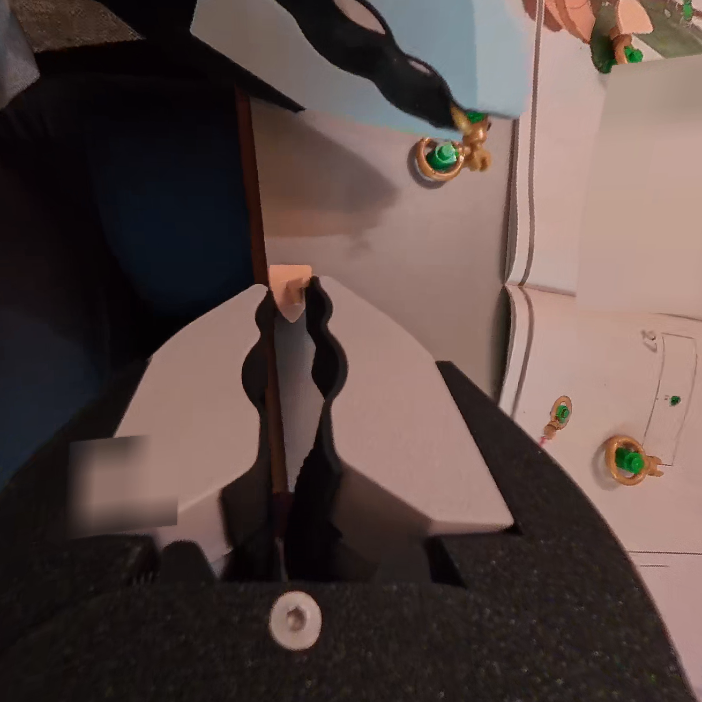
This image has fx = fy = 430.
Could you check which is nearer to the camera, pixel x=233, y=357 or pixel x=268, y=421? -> pixel x=233, y=357
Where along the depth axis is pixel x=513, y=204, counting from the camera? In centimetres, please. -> approximately 18 cm
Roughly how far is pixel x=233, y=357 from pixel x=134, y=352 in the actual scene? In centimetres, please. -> approximately 19 cm
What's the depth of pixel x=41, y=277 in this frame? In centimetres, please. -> approximately 18 cm
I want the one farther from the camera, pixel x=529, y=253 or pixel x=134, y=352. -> pixel x=134, y=352
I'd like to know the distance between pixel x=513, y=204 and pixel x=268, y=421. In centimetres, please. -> approximately 13 cm
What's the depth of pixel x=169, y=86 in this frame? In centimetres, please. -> approximately 26 cm
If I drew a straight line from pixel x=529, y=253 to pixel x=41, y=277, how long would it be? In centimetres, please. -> approximately 21 cm
